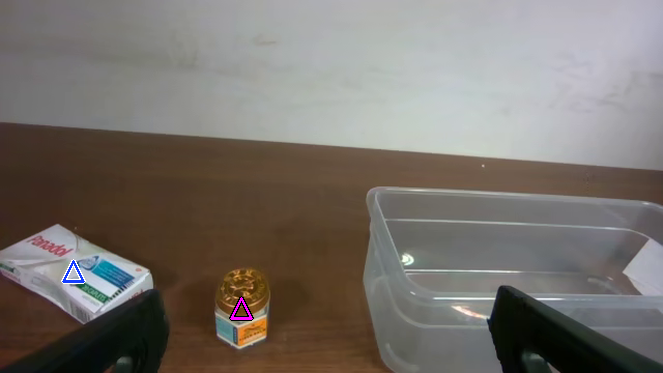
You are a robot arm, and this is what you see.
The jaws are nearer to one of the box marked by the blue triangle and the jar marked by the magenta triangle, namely the jar.
